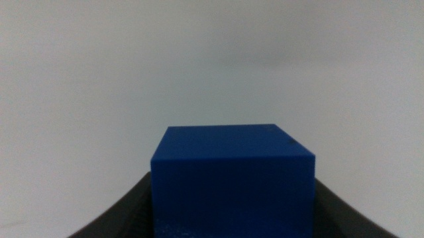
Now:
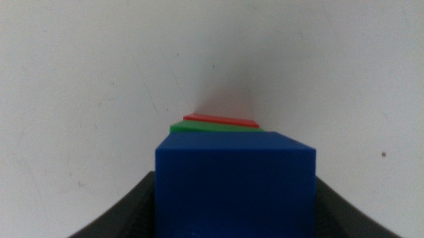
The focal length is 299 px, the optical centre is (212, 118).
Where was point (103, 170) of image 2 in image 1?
out of view
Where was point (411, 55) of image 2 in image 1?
[66, 108]
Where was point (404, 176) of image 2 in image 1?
[71, 222]
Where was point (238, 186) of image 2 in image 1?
moved
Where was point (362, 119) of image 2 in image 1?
[23, 171]
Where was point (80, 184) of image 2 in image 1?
out of view
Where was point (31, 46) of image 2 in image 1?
out of view
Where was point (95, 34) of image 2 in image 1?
out of view
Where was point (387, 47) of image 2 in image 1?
[42, 101]
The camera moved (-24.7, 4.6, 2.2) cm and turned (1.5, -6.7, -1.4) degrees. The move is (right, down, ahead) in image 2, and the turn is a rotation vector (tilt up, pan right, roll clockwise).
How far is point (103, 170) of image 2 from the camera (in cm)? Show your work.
Same point in image 1: out of view, so can't triangulate
Depth ≈ 24.9 cm
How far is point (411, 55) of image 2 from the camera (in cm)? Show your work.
Same point in image 1: (66, 108)
Lens distortion: small
Without the rotation = (66, 108) rotated by (-1.5, 6.7, 1.4) degrees = (107, 113)
Disparity in x = 107 − 411 = -304 px
Pixels from centre = 107 − 212 = -105 px
Depth = (focal length × move right − pixels from centre × move ahead) ÷ disparity = (299 × (-24.7) − (-105) × 2.2) ÷ (-304) = (-7385.3 − (-231)) ÷ (-304) = -7154.3 ÷ (-304) = 23.5 cm
